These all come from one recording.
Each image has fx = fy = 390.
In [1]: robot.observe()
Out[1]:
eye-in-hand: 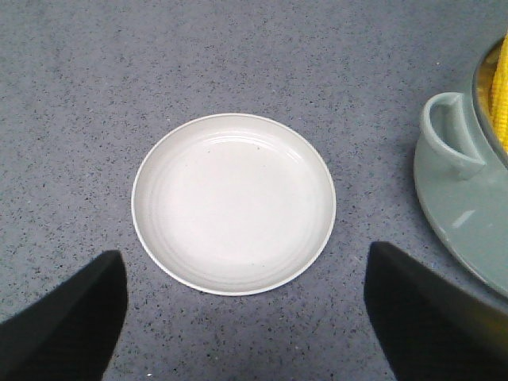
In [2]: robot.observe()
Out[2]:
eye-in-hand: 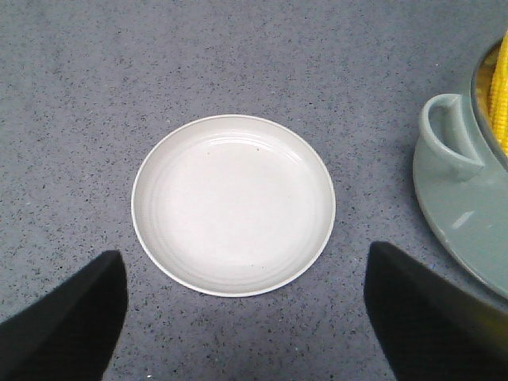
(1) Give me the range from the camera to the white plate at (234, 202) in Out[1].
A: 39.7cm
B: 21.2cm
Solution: A
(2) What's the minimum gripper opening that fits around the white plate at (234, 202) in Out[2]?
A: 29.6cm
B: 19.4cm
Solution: B
